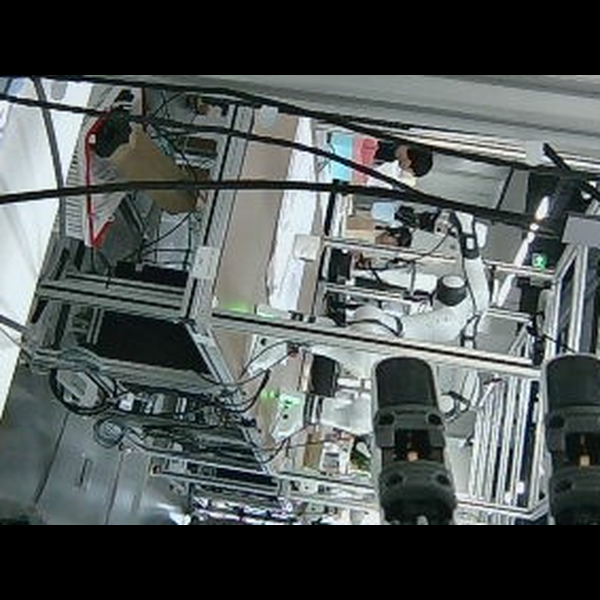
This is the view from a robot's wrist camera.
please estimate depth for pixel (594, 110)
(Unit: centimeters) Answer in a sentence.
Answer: Relative to the camera, pixel (594, 110) sits at a depth of 45.4 centimeters.
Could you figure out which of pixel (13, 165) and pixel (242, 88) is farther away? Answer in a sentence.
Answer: Out of pixel (13, 165) and pixel (242, 88), the one further from the camera is pixel (13, 165).
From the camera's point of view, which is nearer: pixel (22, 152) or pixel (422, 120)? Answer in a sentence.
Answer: Between pixel (22, 152) and pixel (422, 120), the one closer to the camera is pixel (422, 120).
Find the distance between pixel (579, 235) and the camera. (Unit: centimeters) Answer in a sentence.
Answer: Looking through the camera, pixel (579, 235) is about 47.8 centimeters away.
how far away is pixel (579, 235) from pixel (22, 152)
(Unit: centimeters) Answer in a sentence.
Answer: Measured in 3D, the distance from pixel (22, 152) to pixel (579, 235) is 76.1 centimeters.
